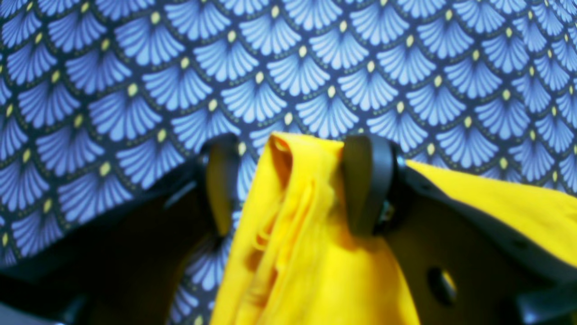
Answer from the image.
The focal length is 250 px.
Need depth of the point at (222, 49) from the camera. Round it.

14 centimeters from the camera.

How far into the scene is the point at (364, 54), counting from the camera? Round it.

Around 14 centimeters.

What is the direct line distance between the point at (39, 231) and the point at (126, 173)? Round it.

About 5 centimeters, straight-line.

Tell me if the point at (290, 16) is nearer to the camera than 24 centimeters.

yes

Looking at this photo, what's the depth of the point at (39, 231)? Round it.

Somewhere near 11 centimeters.

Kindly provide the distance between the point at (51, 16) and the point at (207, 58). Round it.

approx 9 centimeters

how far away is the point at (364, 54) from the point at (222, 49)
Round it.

About 8 centimeters apart.

